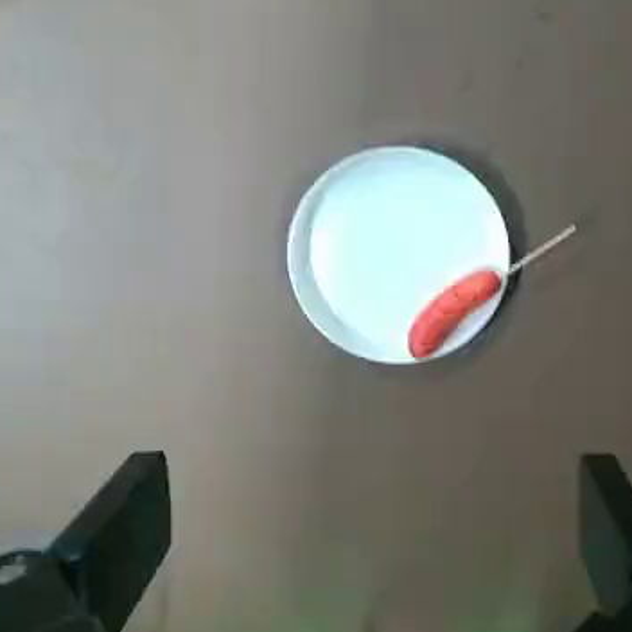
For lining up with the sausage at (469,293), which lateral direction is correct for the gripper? right
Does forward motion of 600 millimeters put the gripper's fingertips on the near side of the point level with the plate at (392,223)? no
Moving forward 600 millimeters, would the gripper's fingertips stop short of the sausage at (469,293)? no
